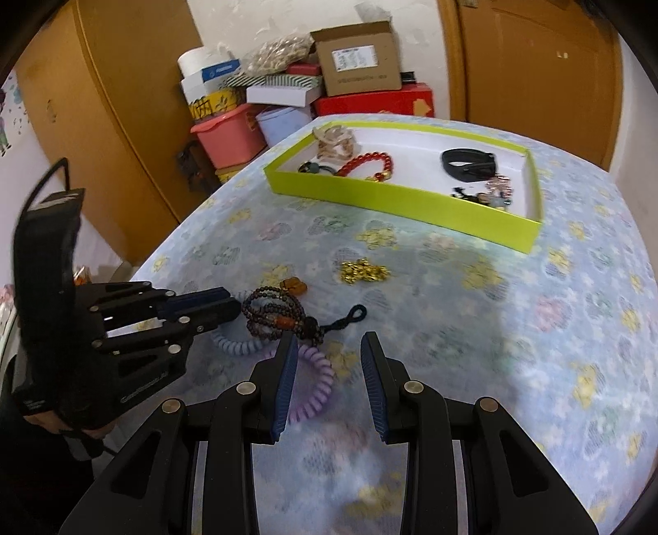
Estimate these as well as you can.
pixel (x=279, y=84) distance to camera ... 62 centimetres.
range to pixel (x=341, y=201) ... 24 centimetres.
viewer distance to pixel (x=283, y=368) ... 9 centimetres.
far object pixel (x=268, y=62) vs pixel (x=229, y=101) ... Pixel (x=229, y=101).
pixel (x=464, y=281) camera distance ... 16 centimetres.
